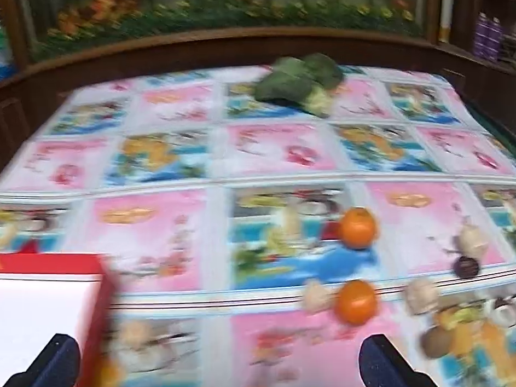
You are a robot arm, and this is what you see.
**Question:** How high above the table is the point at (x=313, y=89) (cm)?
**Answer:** 4.0

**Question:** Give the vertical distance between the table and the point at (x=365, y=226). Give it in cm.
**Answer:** 2.5

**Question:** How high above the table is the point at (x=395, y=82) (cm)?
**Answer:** 2.4

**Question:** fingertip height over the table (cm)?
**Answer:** 8.5

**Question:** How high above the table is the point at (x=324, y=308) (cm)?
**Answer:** 0.0

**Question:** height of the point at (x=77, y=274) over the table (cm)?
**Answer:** 2.2

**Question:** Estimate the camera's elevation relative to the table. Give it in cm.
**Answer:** 20.1

